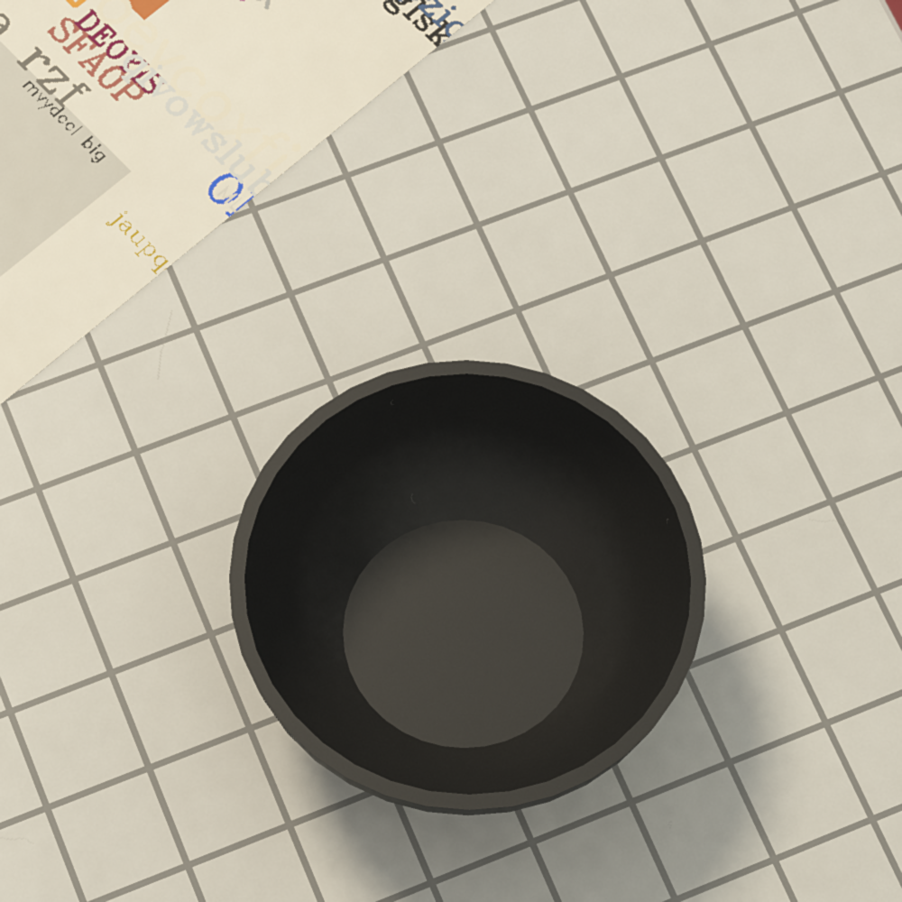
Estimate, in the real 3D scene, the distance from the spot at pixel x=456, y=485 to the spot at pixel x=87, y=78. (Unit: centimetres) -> 12.9 centimeters
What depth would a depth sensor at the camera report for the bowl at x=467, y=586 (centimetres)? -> 65.7 centimeters
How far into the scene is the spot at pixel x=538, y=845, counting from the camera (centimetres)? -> 64.1 centimeters
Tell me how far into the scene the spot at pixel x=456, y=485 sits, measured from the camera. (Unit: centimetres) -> 66.1 centimeters
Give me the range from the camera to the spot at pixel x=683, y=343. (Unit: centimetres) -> 68.4 centimeters
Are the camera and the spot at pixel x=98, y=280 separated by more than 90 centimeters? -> No
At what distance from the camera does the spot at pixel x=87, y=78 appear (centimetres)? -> 70.5 centimeters
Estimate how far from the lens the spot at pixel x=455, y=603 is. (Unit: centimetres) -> 65.6 centimeters
